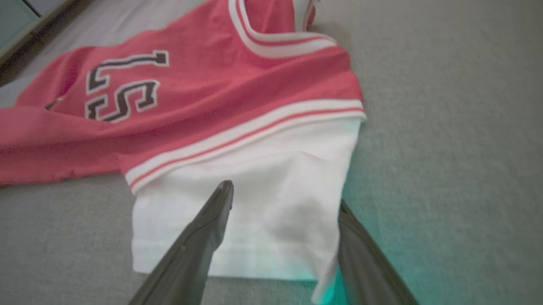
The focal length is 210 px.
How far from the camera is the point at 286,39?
15.7 cm

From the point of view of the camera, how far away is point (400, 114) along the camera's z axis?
0.447 feet

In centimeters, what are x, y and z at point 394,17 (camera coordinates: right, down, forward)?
(11.9, -14.7, 19.6)

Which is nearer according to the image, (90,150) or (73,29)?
(90,150)

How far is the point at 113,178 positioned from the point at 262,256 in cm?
13.0

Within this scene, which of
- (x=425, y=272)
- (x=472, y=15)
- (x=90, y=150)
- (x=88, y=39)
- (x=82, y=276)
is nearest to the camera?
(x=425, y=272)

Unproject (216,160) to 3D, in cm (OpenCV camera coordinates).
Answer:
(-3.7, -0.6, 14.0)

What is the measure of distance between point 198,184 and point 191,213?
18mm

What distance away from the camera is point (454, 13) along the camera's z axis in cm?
18.6

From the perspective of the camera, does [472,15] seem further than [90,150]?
Yes

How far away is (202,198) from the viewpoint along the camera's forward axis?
131 mm

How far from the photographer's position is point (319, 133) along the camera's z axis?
134mm

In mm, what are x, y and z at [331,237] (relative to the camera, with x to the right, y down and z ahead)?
(24, 27, 84)

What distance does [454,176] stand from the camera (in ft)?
0.368

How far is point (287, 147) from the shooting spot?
5.28 inches

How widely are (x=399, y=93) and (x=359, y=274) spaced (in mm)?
133

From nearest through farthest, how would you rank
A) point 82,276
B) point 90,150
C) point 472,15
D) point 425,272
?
1. point 425,272
2. point 82,276
3. point 90,150
4. point 472,15

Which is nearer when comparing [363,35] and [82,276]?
[82,276]

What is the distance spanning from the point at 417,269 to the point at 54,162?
0.843 feet

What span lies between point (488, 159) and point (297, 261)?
0.398 feet

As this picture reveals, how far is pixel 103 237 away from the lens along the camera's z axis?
136 millimetres

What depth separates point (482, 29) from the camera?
0.167 m

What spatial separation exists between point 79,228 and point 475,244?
24.0 cm
